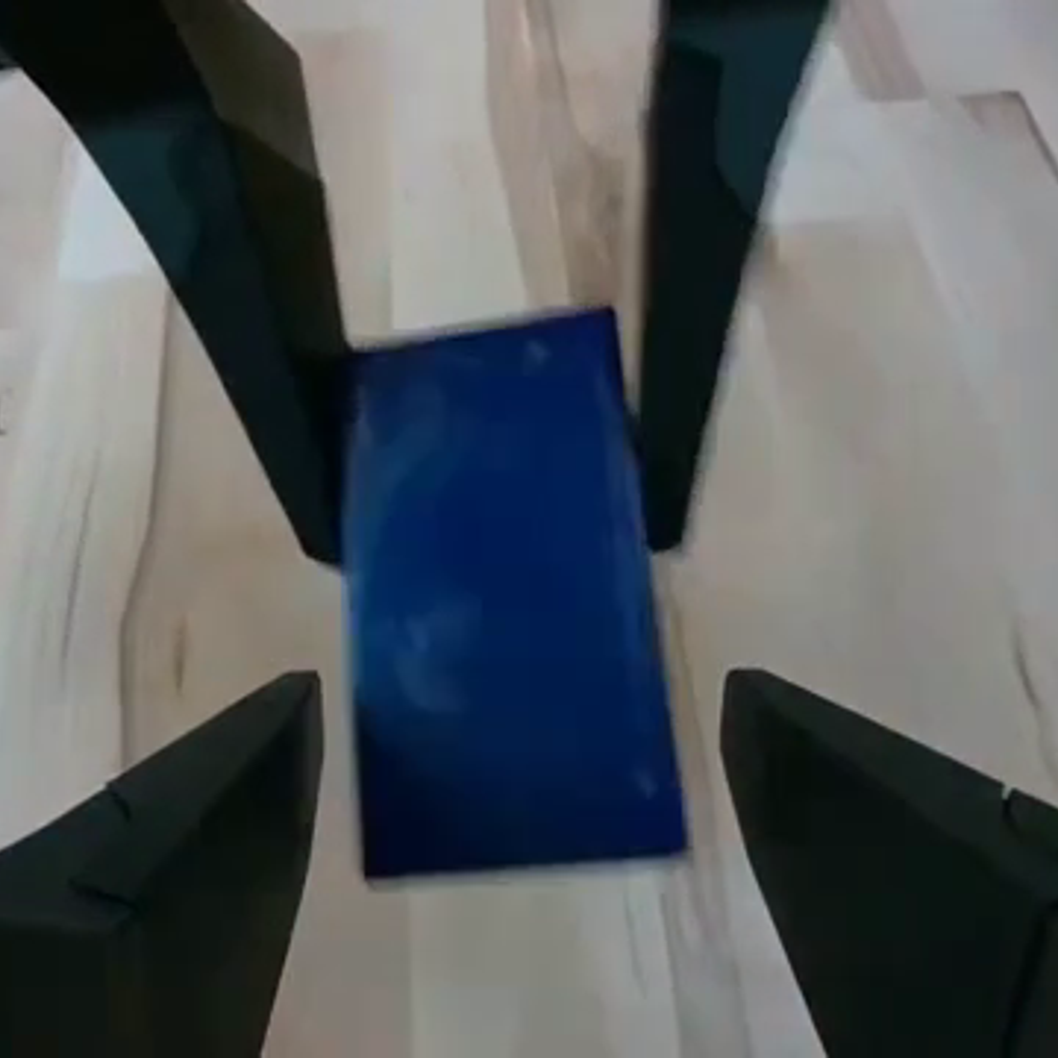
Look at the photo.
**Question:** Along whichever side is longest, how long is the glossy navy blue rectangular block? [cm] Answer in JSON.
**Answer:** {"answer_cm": 6.0}

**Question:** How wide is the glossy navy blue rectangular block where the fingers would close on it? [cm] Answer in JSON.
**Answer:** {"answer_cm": 3.3}

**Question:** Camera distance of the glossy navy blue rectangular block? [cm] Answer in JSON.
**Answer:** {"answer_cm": 9.8}

